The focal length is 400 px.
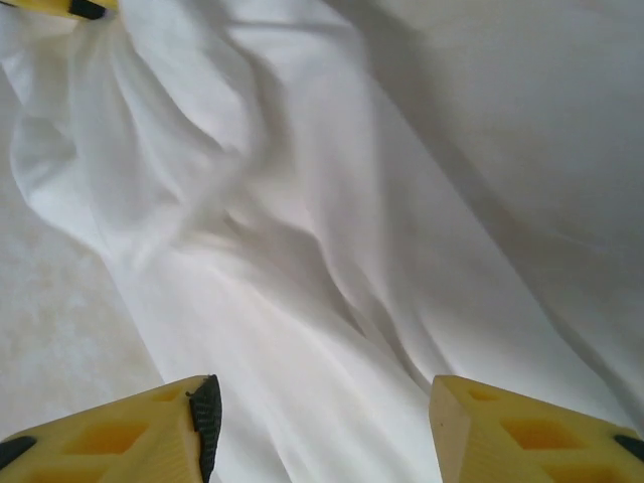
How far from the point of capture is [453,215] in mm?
149

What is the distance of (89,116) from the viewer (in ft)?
0.655

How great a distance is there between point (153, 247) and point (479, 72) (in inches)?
6.24

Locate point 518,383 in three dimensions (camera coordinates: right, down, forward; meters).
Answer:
(0.071, 0.050, 0.142)

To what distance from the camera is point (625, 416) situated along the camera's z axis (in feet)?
0.432

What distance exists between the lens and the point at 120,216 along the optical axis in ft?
0.629

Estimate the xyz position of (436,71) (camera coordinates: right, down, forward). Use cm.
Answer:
(4.3, -6.6, 15.0)

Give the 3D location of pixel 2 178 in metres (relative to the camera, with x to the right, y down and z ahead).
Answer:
(-0.184, -0.039, 0.225)

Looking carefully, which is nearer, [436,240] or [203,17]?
[436,240]

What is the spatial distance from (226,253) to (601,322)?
0.145 meters

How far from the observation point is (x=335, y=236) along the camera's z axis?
0.162 meters

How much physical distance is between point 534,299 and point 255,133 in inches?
5.03

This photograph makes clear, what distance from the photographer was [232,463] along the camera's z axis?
0.179m

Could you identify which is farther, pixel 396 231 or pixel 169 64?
pixel 169 64

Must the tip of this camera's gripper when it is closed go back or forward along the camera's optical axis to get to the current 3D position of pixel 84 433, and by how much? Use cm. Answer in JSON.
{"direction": "back", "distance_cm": 2.6}

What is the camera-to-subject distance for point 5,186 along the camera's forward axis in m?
0.224

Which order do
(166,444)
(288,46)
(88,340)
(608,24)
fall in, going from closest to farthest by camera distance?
1. (166,444)
2. (608,24)
3. (288,46)
4. (88,340)

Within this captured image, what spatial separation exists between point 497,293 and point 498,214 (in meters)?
0.029

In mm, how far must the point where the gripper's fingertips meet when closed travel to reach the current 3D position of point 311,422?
84

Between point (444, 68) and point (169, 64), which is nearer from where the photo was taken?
point (444, 68)

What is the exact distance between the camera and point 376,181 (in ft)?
0.514

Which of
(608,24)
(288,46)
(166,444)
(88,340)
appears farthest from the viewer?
(88,340)

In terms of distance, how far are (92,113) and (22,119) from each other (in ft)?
0.159

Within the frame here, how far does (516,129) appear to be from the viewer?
0.464ft

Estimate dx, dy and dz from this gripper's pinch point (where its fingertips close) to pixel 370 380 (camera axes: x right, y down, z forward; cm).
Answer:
(1.9, 1.9, 6.6)

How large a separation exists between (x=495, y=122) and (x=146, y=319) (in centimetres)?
17.7

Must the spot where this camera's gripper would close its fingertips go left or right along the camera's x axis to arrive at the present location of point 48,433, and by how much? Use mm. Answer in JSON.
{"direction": "left", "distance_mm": 46}
